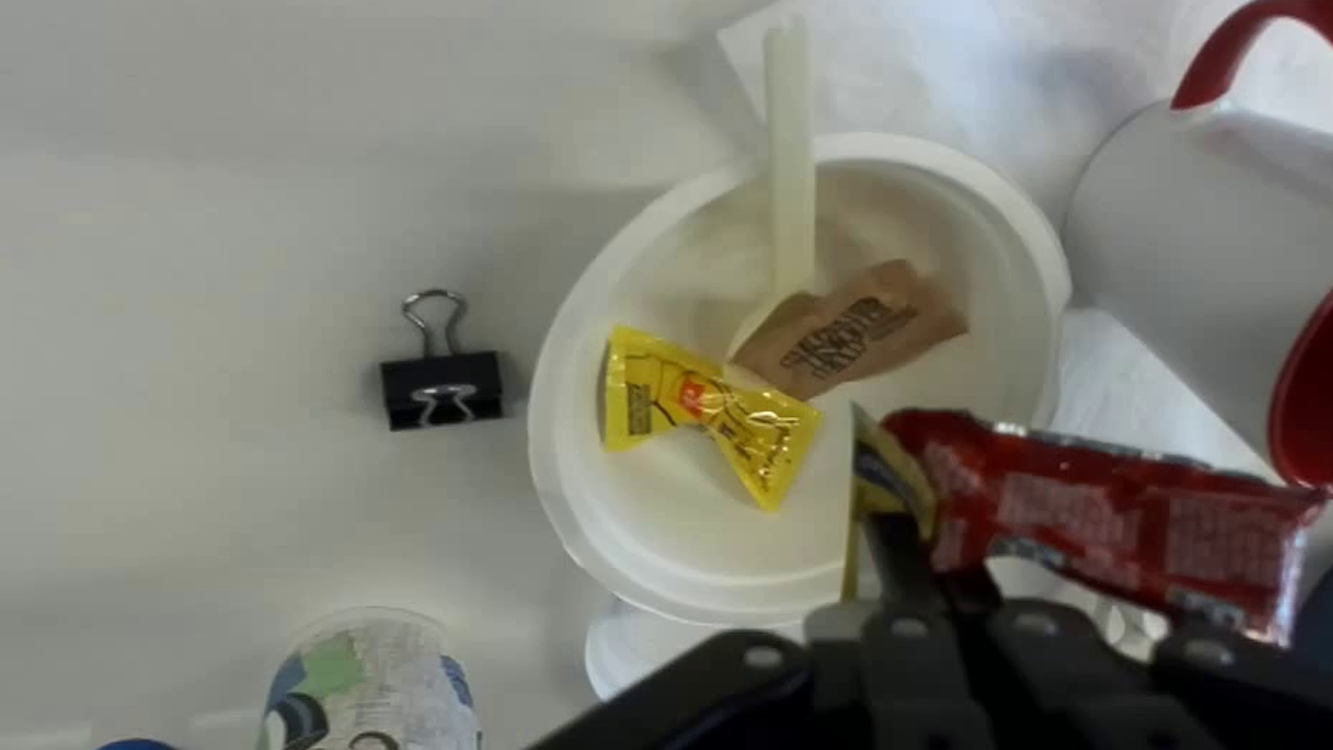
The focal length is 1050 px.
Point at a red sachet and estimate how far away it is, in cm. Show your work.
Pixel: (1124, 516)
Edge pixels: (932, 487), (1299, 565)
Size in pixels = √((1299 - 932)² + (565 - 487)²) = 375 px
Physical size ≈ 5.2 cm
Depth = focal length · physical size / size in pixels = 1050 · 5.2 / 375 = 14.6 cm
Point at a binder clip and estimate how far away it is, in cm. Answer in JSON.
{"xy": [443, 383], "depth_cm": 29.9}
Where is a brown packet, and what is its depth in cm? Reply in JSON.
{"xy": [857, 327], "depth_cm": 31.4}
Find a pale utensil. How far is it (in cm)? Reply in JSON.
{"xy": [790, 162], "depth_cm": 23.6}
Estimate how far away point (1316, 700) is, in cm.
11.1
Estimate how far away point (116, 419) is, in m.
0.286
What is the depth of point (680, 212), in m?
0.243
